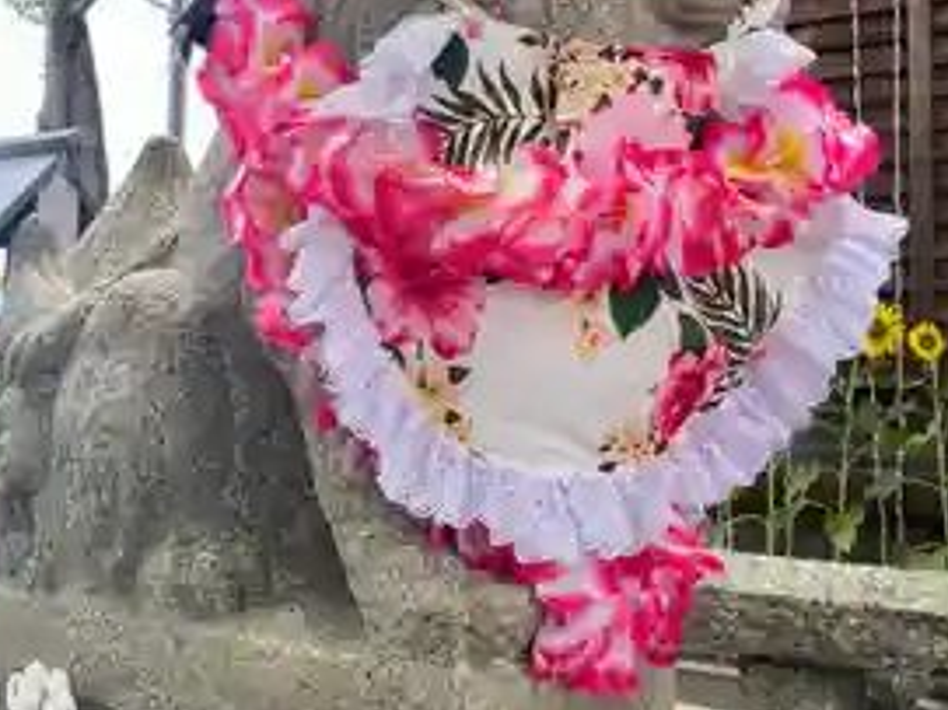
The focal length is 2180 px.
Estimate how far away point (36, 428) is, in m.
2.076
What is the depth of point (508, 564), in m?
1.748
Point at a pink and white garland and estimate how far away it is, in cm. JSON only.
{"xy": [557, 232], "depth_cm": 168.1}
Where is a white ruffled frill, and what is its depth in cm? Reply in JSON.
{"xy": [589, 491], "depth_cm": 173.3}
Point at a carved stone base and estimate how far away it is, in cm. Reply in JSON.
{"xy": [320, 697], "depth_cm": 176.1}
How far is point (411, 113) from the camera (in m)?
1.712
